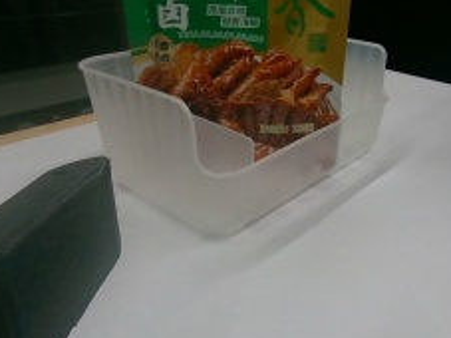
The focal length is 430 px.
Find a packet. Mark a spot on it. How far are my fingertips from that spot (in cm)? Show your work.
Where the fingertips would meet: pixel (319, 213), depth ~ 11.2 cm
Packet: pixel (237, 14), depth ~ 29.5 cm
Ahead = object depth - fingertip depth = 29.5 - 11.2 = 18.3 cm
Right of the fingertips ~ -3.9 cm
Down from the fingertips ~ -12.5 cm
Distance = sqrt(ahead**2 + right**2 + down**2) = sqrt(18.3**2 + (-3.9)**2 + (-12.5)**2) = 22.5 cm
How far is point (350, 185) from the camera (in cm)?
35.2
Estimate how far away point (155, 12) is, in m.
0.294
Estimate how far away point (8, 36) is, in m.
1.622
